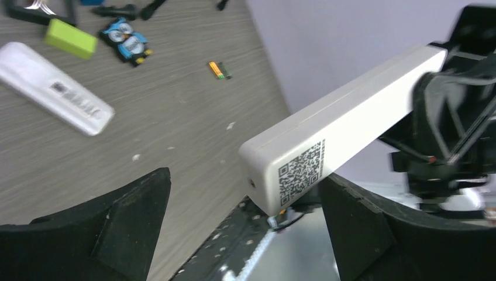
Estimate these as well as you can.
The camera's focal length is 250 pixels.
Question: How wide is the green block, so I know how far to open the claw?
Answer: 3.3 centimeters

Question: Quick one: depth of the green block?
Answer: 32.2 centimeters

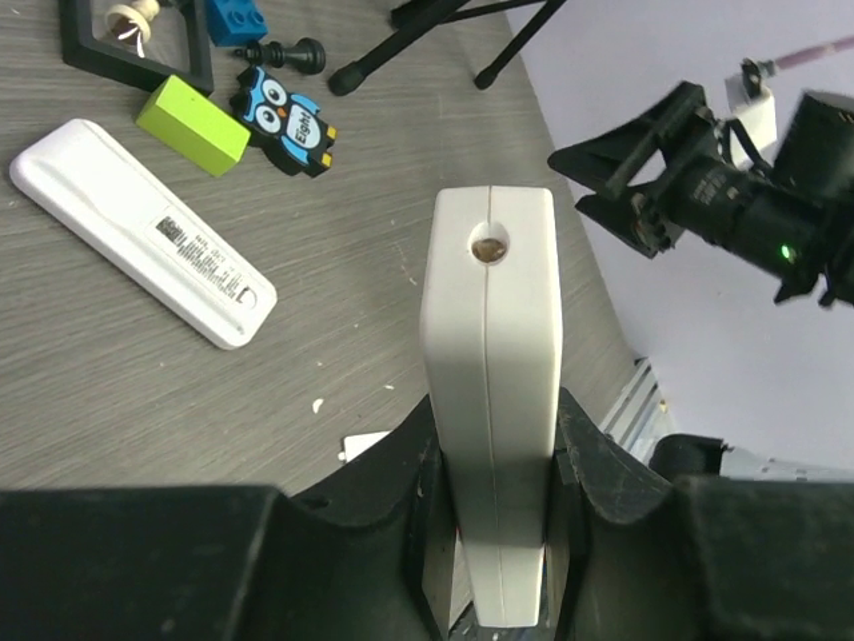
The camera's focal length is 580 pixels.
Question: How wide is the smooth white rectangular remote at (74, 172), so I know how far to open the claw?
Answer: 4.8 centimeters

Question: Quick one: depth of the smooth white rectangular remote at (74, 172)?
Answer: 26.7 centimeters

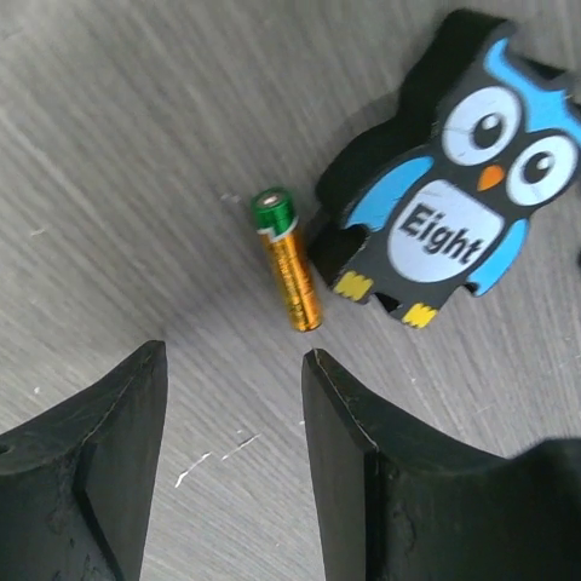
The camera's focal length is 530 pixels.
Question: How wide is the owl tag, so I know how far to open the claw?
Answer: 6.7 centimeters

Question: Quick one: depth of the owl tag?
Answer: 12.1 centimeters

